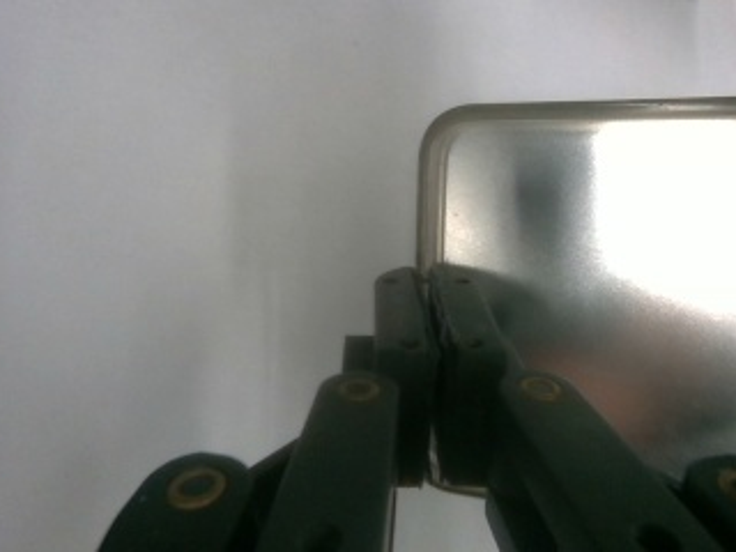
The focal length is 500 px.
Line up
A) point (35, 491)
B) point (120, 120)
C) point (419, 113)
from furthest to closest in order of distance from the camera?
point (419, 113)
point (120, 120)
point (35, 491)

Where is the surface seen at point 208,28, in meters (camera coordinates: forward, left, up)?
(0.160, 0.051, 0.079)

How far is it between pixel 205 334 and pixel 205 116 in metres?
0.067

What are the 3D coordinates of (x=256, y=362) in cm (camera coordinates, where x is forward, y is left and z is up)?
(14.9, 3.3, -2.6)

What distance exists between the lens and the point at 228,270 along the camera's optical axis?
0.150 meters

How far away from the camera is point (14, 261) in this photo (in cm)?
12.7

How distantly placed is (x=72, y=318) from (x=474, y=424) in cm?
10.8

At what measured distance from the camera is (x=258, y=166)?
16.0 cm

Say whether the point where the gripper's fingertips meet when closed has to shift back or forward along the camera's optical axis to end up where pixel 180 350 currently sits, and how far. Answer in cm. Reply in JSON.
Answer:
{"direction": "forward", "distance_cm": 2.9}

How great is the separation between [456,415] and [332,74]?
0.457 feet

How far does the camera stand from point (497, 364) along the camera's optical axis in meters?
0.076

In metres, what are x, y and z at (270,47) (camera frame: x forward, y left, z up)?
(0.168, 0.033, 0.077)

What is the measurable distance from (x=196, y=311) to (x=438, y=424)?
8.9cm

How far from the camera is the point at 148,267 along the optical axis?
140 millimetres

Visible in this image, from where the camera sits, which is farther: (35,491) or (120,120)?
(120,120)

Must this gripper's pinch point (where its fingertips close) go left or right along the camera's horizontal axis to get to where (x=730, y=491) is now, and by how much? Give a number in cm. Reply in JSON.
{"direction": "right", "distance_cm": 2.9}

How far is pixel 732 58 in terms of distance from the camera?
31.1 centimetres

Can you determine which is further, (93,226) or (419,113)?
(419,113)

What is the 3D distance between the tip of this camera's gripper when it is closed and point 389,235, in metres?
0.068

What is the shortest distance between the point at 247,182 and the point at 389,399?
4.25 inches

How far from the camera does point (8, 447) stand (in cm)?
12.1

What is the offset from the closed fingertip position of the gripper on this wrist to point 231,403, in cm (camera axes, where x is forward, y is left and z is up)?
(3.2, 5.0, -3.0)

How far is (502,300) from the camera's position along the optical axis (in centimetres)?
13.6

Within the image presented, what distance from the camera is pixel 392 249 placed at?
17.7cm

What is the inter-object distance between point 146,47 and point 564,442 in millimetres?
155

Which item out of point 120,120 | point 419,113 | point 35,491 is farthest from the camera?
point 419,113

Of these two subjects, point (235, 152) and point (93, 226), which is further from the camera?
point (235, 152)
